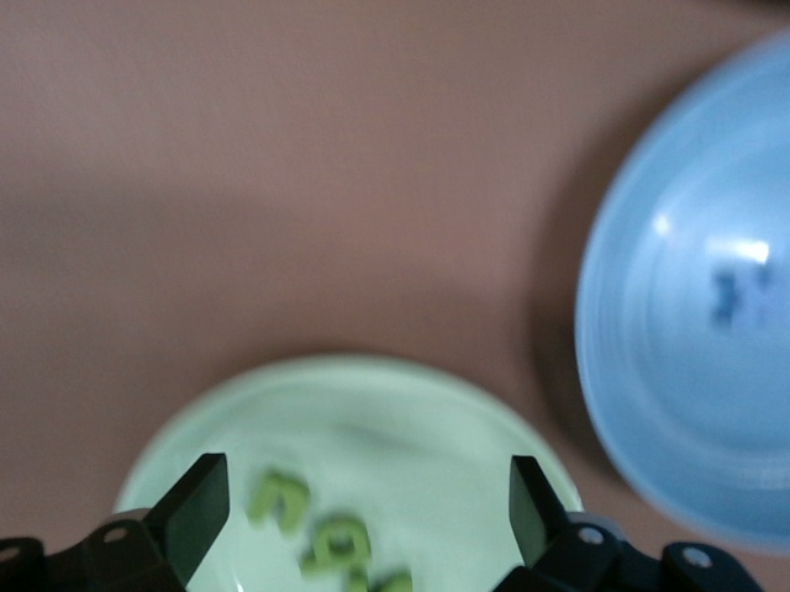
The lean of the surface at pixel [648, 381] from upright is 74°.
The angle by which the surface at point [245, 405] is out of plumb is 48°.
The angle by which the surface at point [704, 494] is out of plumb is 48°.
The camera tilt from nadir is 10°.
